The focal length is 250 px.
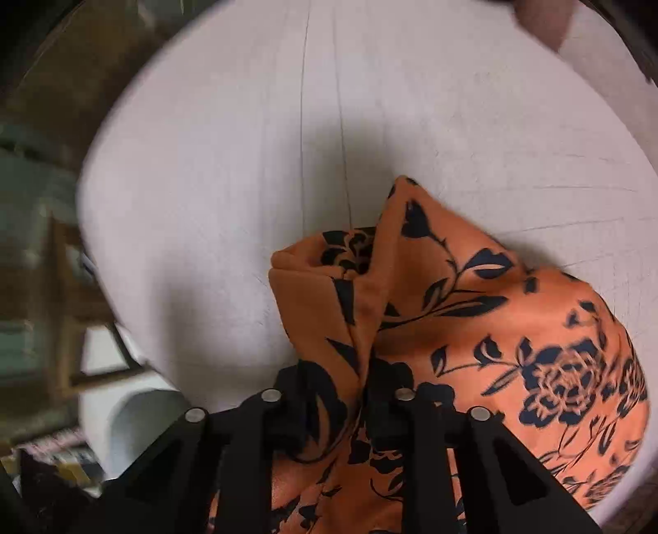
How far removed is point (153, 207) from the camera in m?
0.207

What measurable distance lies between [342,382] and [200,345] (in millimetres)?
151

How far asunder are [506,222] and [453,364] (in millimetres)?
105

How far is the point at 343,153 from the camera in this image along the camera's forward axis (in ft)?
0.563

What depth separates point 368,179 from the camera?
0.167 meters

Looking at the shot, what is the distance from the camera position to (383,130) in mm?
167

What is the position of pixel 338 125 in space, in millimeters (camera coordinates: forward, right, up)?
(173, 4, 117)

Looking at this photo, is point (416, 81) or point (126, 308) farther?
point (126, 308)

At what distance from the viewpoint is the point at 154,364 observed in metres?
0.197

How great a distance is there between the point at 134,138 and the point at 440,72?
1.256 ft

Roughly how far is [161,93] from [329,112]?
0.285 m

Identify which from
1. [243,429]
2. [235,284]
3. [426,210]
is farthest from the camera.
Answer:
[235,284]

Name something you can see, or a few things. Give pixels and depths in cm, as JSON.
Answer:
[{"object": "cushion", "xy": [246, 143], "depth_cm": 18.8}]

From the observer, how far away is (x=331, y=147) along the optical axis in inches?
6.82

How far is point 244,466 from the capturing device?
0.049 metres

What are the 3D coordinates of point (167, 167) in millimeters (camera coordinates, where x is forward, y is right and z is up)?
(207, -172, 113)

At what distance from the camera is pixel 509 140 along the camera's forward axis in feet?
0.484

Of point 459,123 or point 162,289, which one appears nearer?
point 459,123
